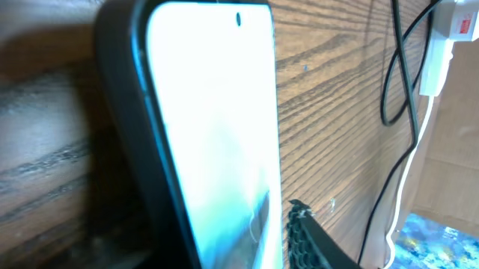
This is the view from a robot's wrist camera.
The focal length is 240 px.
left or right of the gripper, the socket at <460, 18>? right
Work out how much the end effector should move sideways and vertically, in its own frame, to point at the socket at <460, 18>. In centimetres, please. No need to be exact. 27 centimetres to the right / 7 centimetres up
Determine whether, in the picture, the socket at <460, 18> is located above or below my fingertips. above
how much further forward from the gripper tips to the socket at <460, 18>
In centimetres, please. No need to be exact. 26 centimetres
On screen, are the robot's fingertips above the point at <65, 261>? yes
